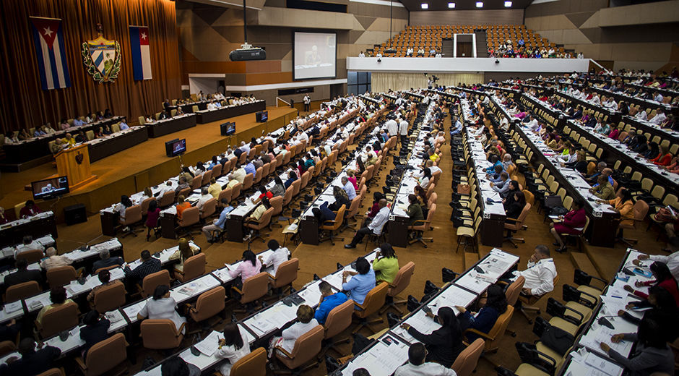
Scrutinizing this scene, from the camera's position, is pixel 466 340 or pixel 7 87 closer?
pixel 466 340

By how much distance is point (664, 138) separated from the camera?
11914mm

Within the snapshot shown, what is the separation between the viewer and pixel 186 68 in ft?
92.7

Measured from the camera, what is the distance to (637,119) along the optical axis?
14211 millimetres

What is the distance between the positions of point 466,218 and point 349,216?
9.01 feet

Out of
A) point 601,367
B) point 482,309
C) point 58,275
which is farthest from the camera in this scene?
point 58,275

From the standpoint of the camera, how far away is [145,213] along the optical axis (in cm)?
1048

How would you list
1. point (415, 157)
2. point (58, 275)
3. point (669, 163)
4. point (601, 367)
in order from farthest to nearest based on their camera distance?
point (415, 157) → point (669, 163) → point (58, 275) → point (601, 367)

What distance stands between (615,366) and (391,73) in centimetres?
3170

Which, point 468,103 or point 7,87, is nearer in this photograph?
point 7,87

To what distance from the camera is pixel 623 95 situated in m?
18.5

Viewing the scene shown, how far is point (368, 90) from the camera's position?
3894 centimetres

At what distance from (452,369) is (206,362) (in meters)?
2.78

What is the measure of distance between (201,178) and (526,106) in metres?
19.0

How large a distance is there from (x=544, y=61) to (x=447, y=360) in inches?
1169

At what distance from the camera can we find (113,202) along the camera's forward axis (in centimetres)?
1230

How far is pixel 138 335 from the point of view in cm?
581

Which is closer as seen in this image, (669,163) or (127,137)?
(669,163)

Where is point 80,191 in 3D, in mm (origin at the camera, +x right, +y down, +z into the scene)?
(-7494, 115, 11453)

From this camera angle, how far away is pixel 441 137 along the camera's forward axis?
15.6m

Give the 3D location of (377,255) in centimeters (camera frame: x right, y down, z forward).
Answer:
(65, 115, 674)

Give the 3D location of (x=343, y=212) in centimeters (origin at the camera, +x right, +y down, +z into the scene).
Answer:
(9, 56, 919)

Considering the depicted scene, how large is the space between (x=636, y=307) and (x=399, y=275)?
3.14m
